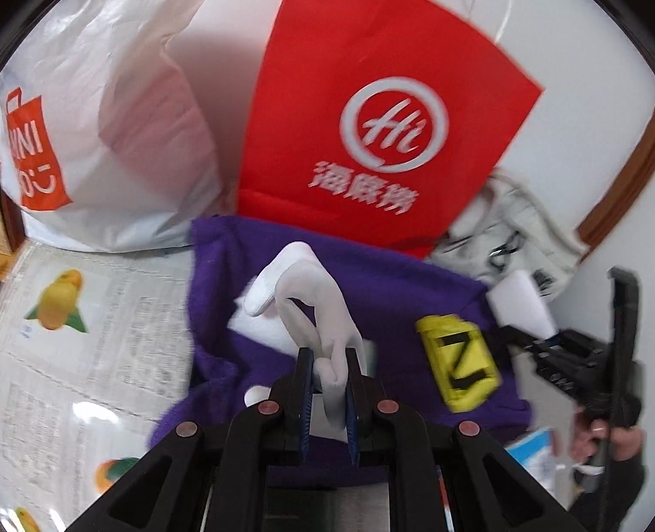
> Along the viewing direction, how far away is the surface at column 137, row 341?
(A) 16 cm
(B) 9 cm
A
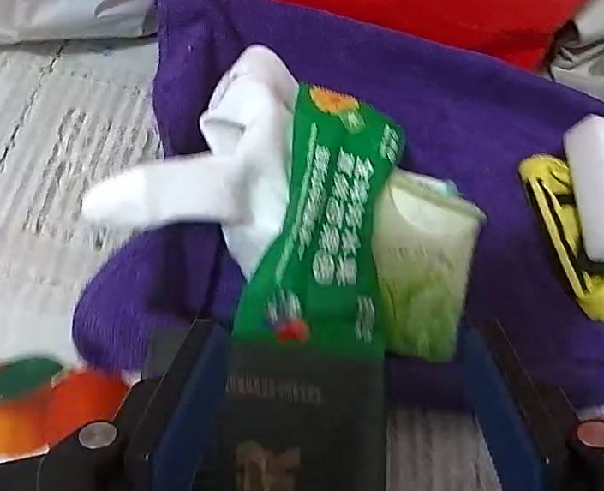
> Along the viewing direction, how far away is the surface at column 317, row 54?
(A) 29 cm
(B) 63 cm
A
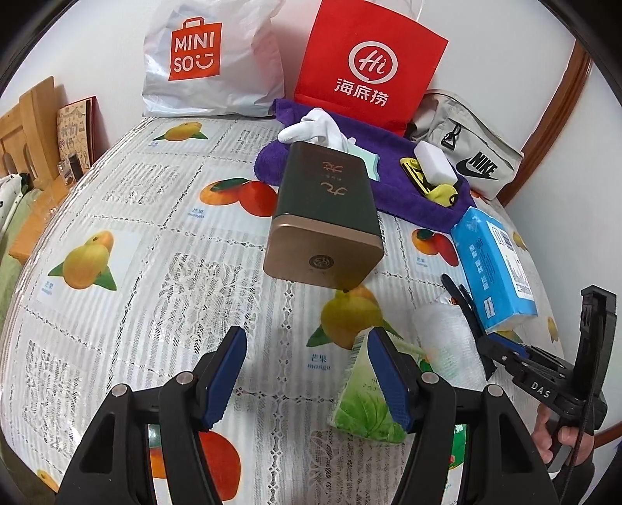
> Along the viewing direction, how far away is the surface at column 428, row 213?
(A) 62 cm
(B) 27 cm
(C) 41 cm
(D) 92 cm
B
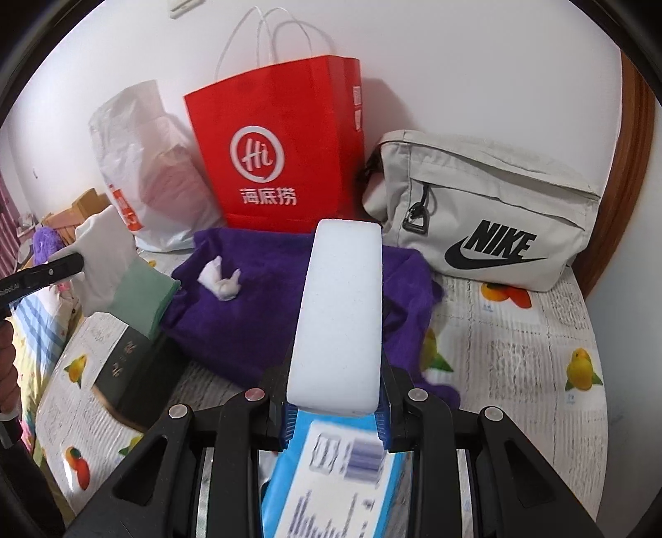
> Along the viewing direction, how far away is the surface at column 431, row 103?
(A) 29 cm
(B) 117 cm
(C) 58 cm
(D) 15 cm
A
